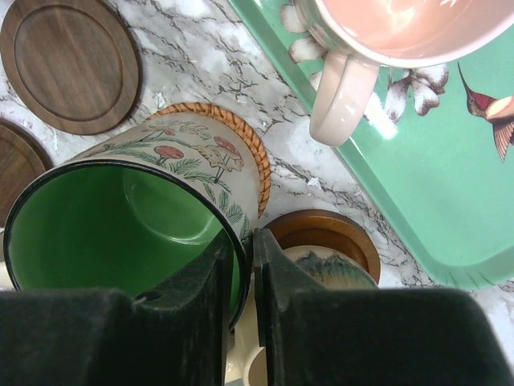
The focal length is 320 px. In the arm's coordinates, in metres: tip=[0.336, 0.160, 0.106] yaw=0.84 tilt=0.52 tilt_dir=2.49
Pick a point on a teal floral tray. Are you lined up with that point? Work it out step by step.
Teal floral tray: at (429, 152)
Spot straight below the gripper: (244, 233)
Offset right in the image ≈ 0.124 m
Offset up in the image ≈ 0.019 m
Image right, in the arm's axes = (cos(yaw), sin(yaw)) = (cos(0.84), sin(0.84)) = (0.667, 0.745)
Image up, in the arm's axes = (-sin(yaw), cos(yaw)) = (-0.745, 0.667)
Move = offset right · image right + offset up · image up = 0.124 · (0.667, 0.745) + 0.019 · (-0.745, 0.667) = (0.069, 0.105) m
New position = tip + move = (0.336, 0.160) + (0.069, 0.105) = (0.405, 0.265) m
Length of the move = √(0.069² + 0.105²) = 0.126 m
Lined up (within 0.02 m)? 0.126 ≥ 0.02, so no
